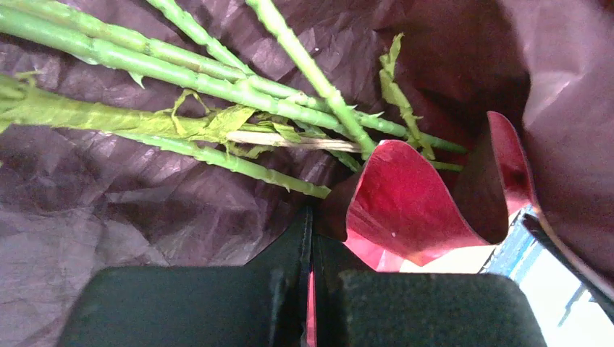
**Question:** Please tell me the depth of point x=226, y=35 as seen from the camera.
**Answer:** About 9.9 cm from the camera.

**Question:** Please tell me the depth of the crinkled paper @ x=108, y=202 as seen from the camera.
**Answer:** About 10.0 cm from the camera.

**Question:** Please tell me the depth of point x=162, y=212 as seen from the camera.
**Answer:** About 11.0 cm from the camera.

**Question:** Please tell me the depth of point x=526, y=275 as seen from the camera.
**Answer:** About 38.5 cm from the camera.

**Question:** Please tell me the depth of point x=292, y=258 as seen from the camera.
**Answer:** About 8.5 cm from the camera.

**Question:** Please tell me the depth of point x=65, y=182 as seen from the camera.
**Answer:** About 9.1 cm from the camera.

